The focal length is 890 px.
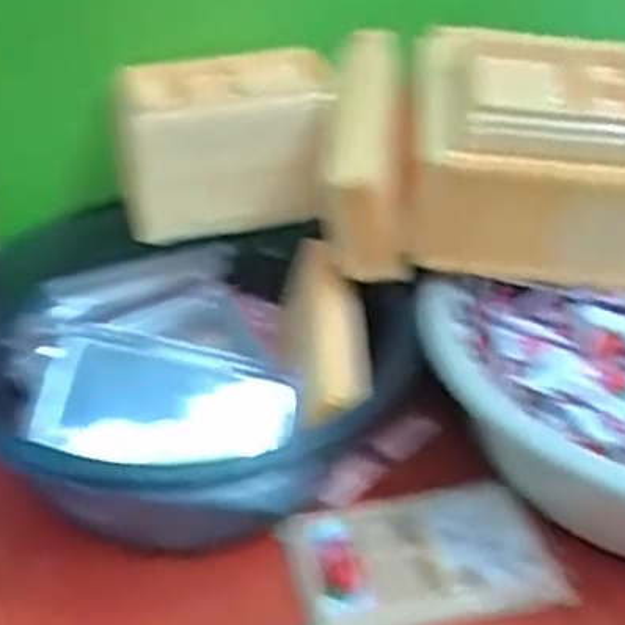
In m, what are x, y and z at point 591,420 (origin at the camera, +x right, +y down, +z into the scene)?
(0.142, 0.055, 0.463)

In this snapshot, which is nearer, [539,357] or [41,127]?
[539,357]

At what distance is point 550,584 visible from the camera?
469mm

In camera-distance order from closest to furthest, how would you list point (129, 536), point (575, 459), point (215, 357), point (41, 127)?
point (575, 459) → point (129, 536) → point (215, 357) → point (41, 127)

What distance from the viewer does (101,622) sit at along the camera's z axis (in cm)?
46.5

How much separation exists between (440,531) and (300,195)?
21.8 cm

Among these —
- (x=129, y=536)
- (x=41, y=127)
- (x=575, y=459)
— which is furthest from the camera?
(x=41, y=127)

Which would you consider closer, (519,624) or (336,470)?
(519,624)

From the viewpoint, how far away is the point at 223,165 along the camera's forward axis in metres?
0.534

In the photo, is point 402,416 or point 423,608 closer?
point 423,608

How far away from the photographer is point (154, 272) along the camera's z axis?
544 millimetres

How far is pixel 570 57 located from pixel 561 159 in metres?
0.073

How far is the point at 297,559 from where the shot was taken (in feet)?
1.583

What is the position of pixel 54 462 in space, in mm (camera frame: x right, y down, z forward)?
(-123, 71, 420)

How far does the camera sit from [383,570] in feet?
1.563

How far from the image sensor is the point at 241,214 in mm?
560

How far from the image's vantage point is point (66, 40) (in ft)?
1.818

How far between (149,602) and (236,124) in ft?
0.905

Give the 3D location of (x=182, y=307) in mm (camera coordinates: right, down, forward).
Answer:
(-84, -4, 577)

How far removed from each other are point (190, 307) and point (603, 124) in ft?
0.897

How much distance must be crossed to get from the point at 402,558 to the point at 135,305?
227mm

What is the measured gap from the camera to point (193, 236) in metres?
0.564

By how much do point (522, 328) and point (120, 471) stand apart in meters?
0.237
